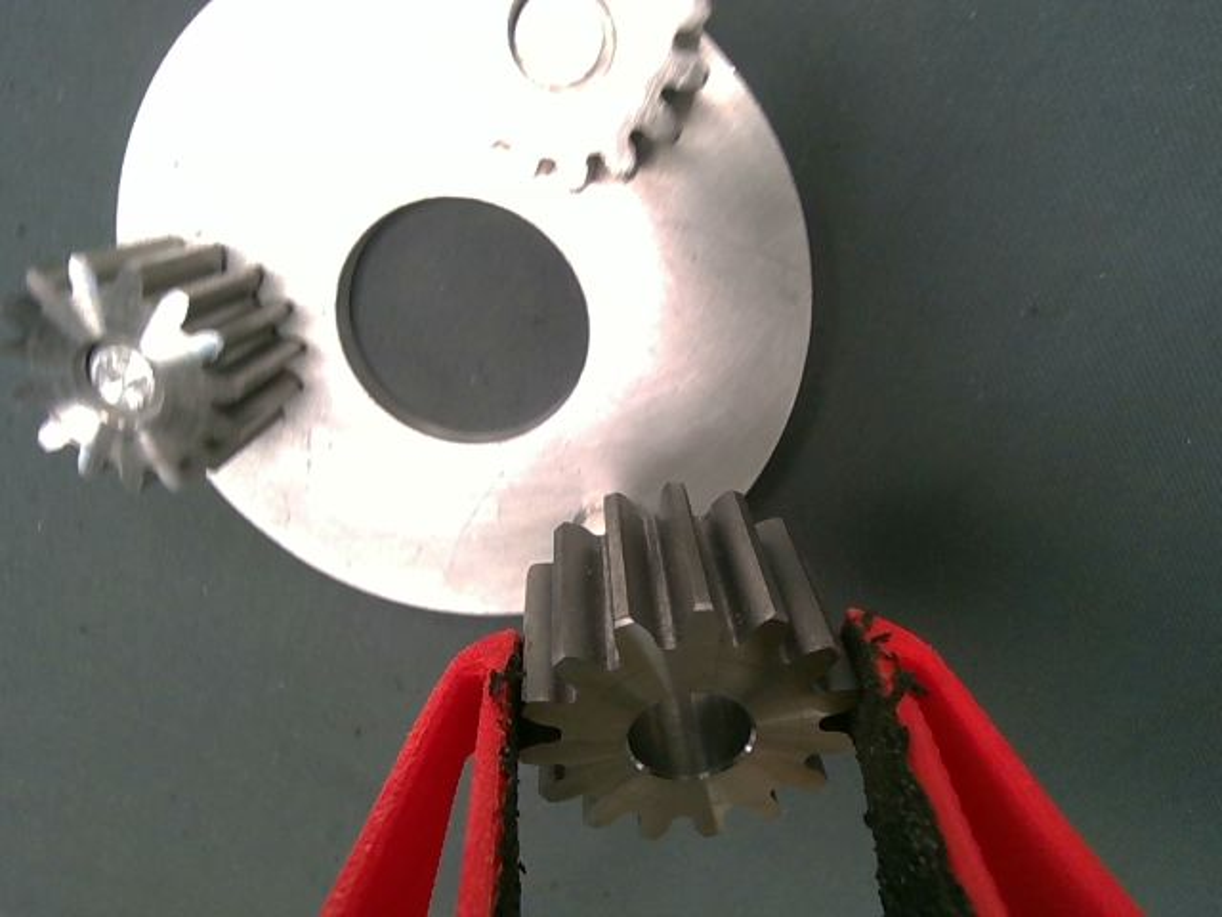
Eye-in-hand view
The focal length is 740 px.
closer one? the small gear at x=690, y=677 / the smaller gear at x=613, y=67 the small gear
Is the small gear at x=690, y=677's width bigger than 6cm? nope
